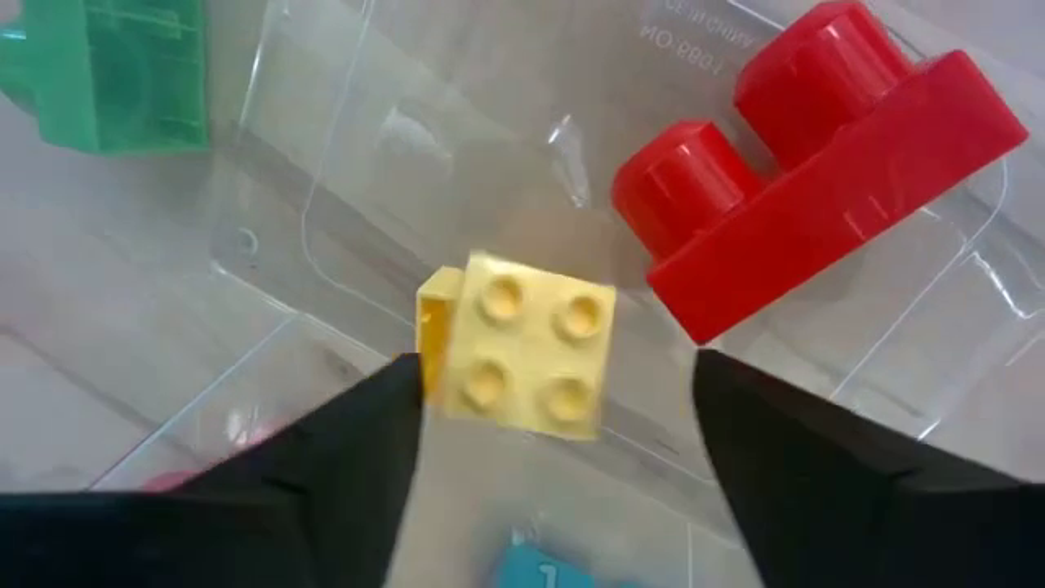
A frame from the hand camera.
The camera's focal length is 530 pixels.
[request] Someone behind the camera is looking at the pale yellow block at [524, 366]. Which way should they turn their head to see the green block at [103, 57], right or left?
1: right 2: left
[reply] 2: left
[request] If the pale yellow block at [524, 366] slid into the red two-stud block at [879, 128], which way would the red two-stud block at [879, 128] get knocked from the camera's view, right or left?
1: left 2: right
[reply] 2: right
[request] To drag the green block at [103, 57] toward the centre of the photo, which way should it be pulled, right or left?
1: right 2: left
[reply] 1: right
[request] Of the two sideways gaps around the red two-stud block at [879, 128], is the gap to the left border the larger one?
1: yes 2: no
[reply] 1: yes
